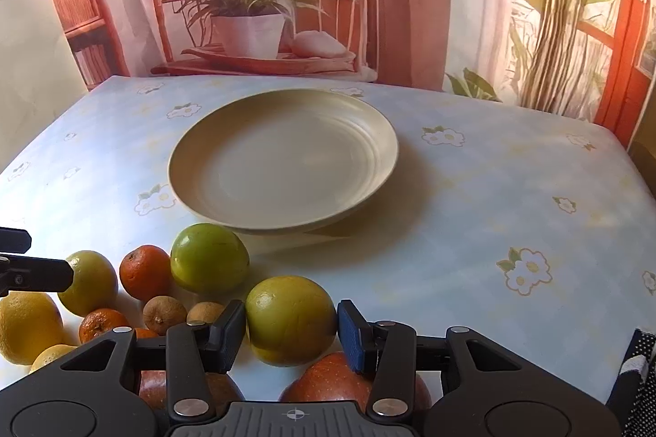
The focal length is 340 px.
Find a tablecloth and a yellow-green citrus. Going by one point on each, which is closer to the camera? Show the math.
Tablecloth: at (466, 230), depth ≈ 22.8 cm
Yellow-green citrus: at (290, 319), depth ≈ 13.0 cm
Depths: 13.0 < 22.8
Answer: yellow-green citrus
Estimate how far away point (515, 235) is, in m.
0.218
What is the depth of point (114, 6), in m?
0.521
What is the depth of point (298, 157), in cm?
29.6
